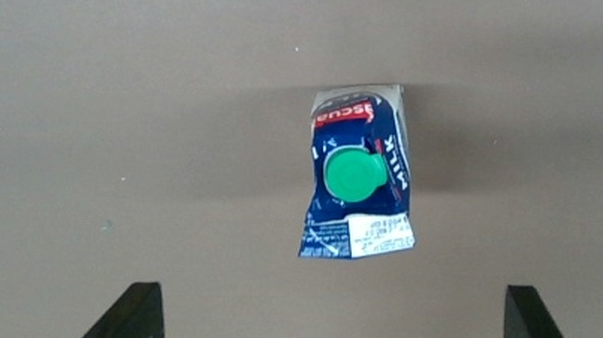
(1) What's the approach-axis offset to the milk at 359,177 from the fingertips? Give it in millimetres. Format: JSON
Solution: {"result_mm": 178}
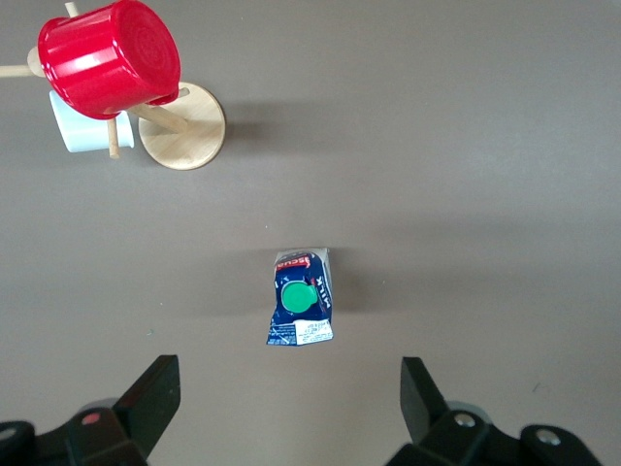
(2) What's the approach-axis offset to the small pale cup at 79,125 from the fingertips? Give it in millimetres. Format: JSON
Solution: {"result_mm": 239}
